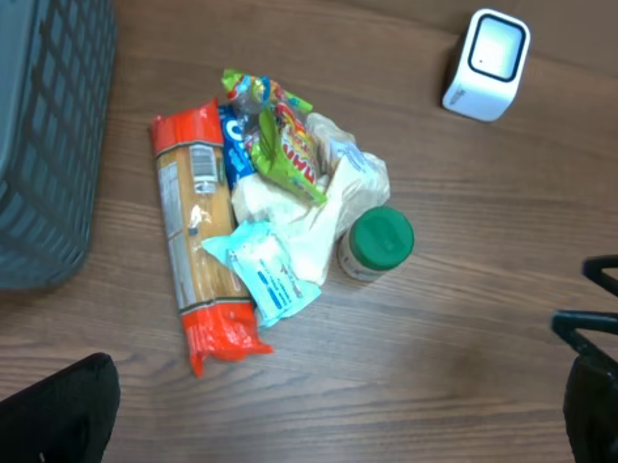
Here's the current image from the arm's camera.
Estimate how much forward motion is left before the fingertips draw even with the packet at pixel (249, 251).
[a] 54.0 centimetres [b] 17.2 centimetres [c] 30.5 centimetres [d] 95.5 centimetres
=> [c] 30.5 centimetres
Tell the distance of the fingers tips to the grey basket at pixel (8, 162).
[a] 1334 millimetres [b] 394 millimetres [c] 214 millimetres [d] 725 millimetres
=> [c] 214 millimetres
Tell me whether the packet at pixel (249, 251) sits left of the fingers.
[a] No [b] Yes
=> [b] Yes
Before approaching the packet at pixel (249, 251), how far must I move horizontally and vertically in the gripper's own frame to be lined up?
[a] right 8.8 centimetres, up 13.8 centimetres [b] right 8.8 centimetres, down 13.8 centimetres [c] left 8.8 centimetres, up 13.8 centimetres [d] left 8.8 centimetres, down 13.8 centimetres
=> [d] left 8.8 centimetres, down 13.8 centimetres
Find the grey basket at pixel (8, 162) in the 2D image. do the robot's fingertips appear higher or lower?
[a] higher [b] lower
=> [b] lower
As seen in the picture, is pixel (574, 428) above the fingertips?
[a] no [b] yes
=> [a] no
